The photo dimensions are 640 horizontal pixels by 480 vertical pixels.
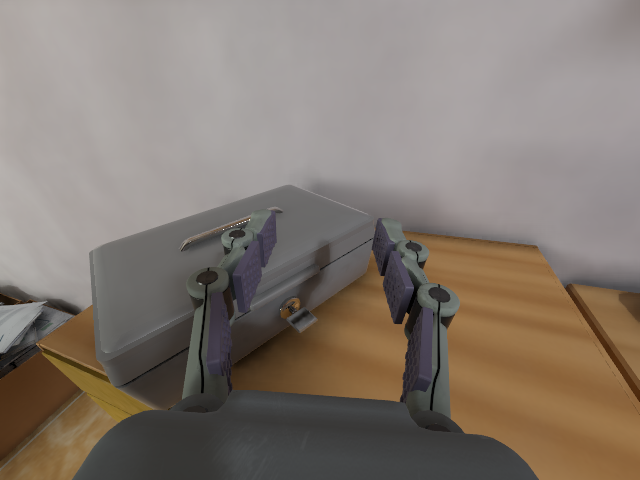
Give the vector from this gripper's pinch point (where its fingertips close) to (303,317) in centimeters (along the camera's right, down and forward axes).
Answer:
(-1.7, 6.4, 7.2)

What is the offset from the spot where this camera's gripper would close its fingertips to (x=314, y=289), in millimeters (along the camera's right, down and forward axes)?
(-8, 47, 103)

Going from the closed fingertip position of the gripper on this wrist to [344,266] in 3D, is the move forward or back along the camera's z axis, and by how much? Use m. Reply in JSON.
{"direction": "forward", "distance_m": 0.121}

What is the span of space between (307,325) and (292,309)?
22 millimetres

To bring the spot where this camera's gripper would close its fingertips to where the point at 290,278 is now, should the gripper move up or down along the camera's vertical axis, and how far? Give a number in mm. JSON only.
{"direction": "down", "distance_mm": 31}

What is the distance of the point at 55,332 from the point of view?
0.259m

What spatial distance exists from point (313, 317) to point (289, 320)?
2.1 centimetres

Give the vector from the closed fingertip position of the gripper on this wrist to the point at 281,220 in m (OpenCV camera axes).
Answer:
(-0.043, -0.023, 0.123)

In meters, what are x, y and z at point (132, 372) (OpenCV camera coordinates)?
(-0.115, 0.081, 0.152)

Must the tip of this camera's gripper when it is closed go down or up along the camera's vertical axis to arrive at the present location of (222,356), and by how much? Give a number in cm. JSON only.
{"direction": "down", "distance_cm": 3.1}

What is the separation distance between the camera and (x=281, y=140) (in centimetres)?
37.9

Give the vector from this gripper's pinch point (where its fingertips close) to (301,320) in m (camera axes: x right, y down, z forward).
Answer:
(-0.018, 0.066, 0.070)

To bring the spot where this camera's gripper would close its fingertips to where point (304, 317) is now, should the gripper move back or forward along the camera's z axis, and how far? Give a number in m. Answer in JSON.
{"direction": "forward", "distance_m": 0.072}

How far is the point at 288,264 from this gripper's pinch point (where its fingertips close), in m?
0.075

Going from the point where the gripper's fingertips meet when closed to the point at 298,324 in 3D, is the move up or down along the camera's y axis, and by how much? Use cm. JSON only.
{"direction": "down", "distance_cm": 6.8}

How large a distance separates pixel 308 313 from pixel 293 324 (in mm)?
16

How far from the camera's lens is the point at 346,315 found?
25.4 centimetres

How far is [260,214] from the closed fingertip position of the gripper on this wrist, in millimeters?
40

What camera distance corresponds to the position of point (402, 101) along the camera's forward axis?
0.987 feet

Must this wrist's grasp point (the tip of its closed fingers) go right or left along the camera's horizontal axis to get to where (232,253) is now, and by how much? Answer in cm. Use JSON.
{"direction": "left", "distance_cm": 4.2}
